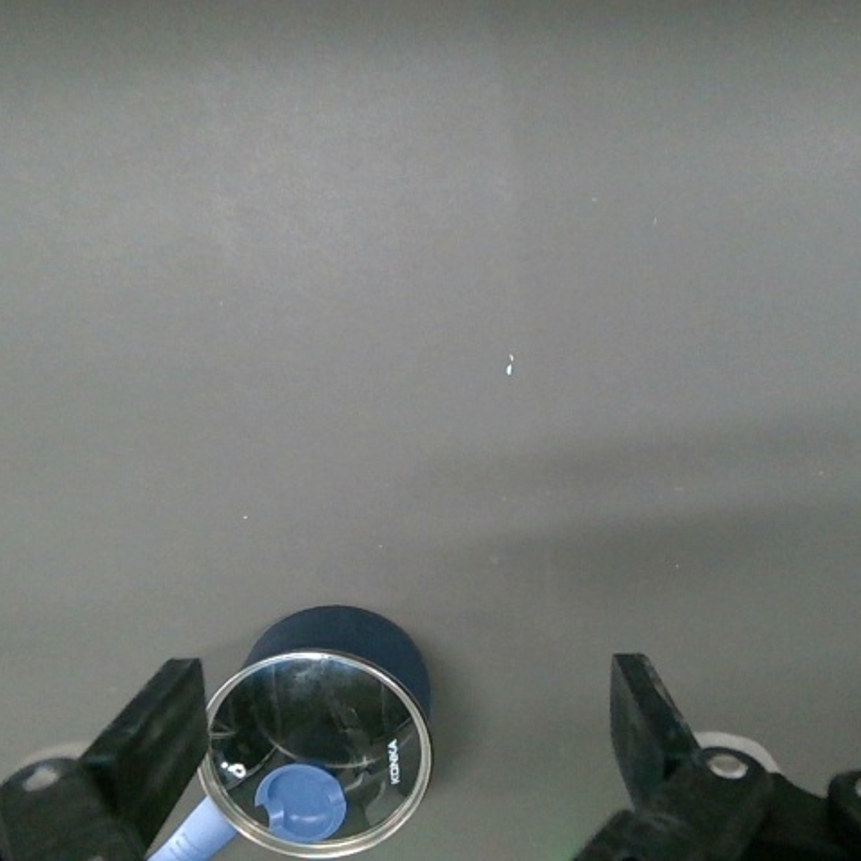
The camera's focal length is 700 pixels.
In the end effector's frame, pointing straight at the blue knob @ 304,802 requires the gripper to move down.
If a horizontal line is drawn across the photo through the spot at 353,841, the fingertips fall above it.
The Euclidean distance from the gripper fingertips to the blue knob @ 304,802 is 37 cm.
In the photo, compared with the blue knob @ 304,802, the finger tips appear higher.
